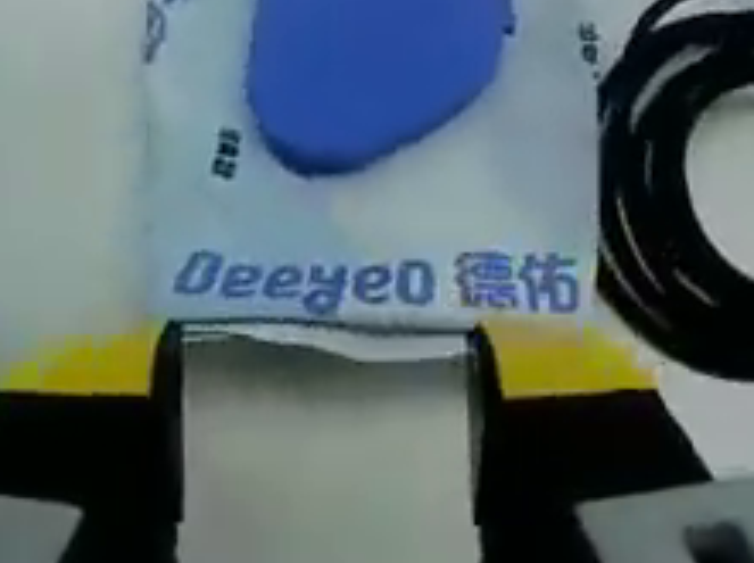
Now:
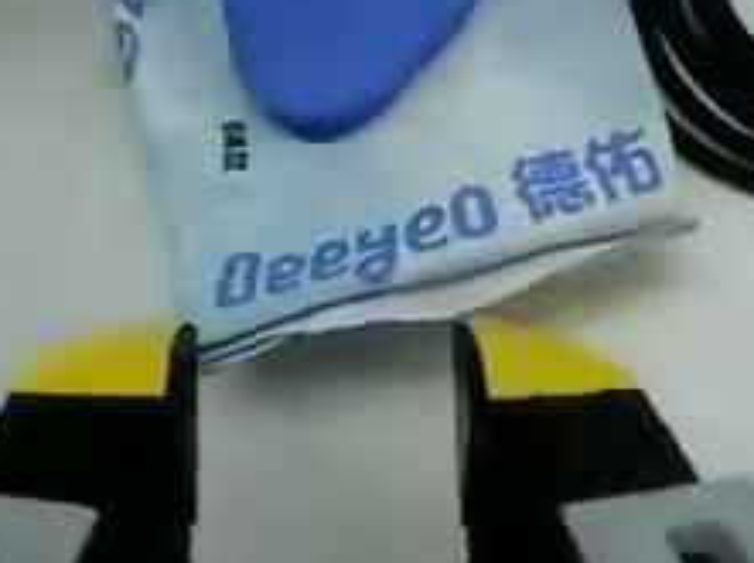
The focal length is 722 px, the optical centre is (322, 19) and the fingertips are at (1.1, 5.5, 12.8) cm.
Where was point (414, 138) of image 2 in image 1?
[383, 201]
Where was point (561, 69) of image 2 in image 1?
[523, 184]
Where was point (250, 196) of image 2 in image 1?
[227, 203]
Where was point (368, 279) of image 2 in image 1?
[313, 309]
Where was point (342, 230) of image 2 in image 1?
[300, 260]
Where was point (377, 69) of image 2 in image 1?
[370, 130]
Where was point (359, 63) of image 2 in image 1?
[357, 118]
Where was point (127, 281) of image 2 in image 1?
[92, 244]
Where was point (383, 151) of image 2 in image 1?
[354, 204]
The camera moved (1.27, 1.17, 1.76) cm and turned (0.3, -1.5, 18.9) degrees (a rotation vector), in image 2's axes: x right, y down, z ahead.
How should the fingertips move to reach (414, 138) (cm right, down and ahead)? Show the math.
In image 1: (383, 201)
Lens distortion: small
With the camera's turn undone = (383, 201) rotated by (-0.3, 1.5, -18.9) degrees = (458, 173)
Parallax in x = 458 - 414 = 44 px
Pixels from centre = 458 - 322 = 136 px
Depth = (focal length * move right - pixels from centre * move ahead) / parallax = (722 * 1.27 - 136 * 1.76) / 44 = (916.94 - 239.36) / 44 = 677.58 / 44 = 15.4 cm
Right of the camera = (x - centre x) * depth / focal length = (414 - 322) * 15.4 / 722 = 2.0 cm
Down from the camera = (y - centre y) * depth / focal length = (138 - 19) * 15.4 / 722 = 2.5 cm
Offset = (right, down, depth) - fingertips = (2.0, 2.5, 15.4) - (1.1, 5.5, 12.8) = (0.9, -3.0, 2.6) cm
Is that point where the fingertips would close? no
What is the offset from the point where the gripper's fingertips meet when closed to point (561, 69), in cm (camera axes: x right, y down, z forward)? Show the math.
In image 1: (523, 184)
Lens distortion: too large to triangulate
Depth by eye ~ 14.3 cm
Right of the camera ~ 4.9 cm
Down from the camera ~ 1.1 cm
Offset = (right, down, depth) - fingertips = (4.9, 1.1, 14.3) - (1.1, 5.5, 12.8) = (3.8, -4.4, 1.5) cm
Is that point where the fingertips would close? no
